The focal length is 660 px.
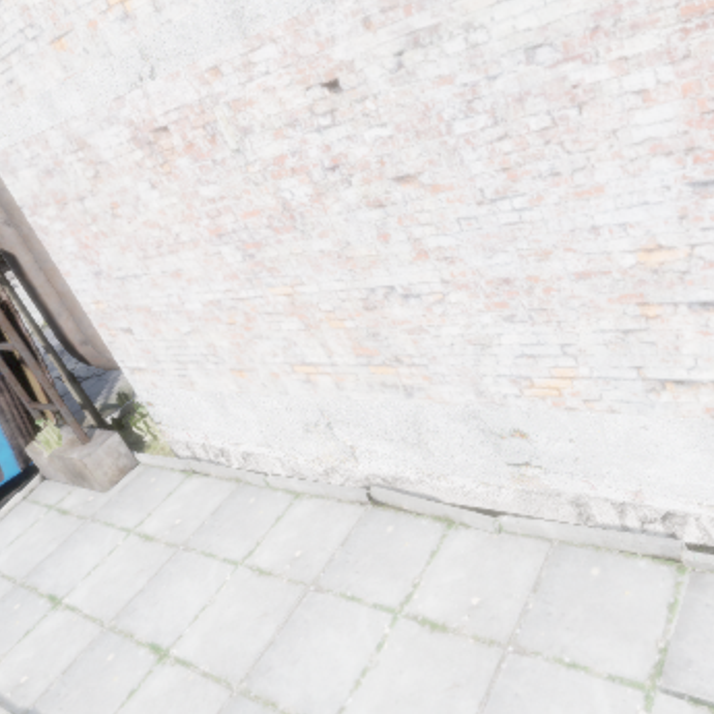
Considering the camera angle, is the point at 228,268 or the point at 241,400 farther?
the point at 241,400

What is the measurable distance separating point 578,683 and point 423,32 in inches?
168

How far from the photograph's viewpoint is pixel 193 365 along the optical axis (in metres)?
7.61

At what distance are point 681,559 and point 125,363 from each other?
6597 millimetres

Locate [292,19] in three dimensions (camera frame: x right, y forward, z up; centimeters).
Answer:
(-42, 420, 223)

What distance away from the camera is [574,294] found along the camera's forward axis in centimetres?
425

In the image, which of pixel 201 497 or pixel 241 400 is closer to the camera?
pixel 241 400

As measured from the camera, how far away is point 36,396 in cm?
1093

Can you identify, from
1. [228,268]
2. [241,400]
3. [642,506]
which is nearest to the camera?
[642,506]

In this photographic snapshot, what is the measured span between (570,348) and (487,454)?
1496 millimetres

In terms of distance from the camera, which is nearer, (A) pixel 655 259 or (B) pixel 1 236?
(A) pixel 655 259

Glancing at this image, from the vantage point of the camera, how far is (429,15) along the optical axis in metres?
3.67

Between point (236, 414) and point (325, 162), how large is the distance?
378 centimetres

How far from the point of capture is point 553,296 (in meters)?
4.35

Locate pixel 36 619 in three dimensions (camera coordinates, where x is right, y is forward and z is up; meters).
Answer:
(-3.38, 7.53, -2.74)

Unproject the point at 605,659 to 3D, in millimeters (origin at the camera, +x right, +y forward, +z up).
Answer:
(1671, 4545, -1993)

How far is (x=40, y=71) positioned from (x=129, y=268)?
81.3 inches

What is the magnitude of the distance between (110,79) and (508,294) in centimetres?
381

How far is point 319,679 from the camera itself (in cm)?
537

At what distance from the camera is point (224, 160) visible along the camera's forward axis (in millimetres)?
5350

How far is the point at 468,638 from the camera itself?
5117 mm

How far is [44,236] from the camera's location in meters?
7.80

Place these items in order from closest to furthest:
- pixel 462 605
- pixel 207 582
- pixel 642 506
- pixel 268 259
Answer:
1. pixel 642 506
2. pixel 462 605
3. pixel 268 259
4. pixel 207 582
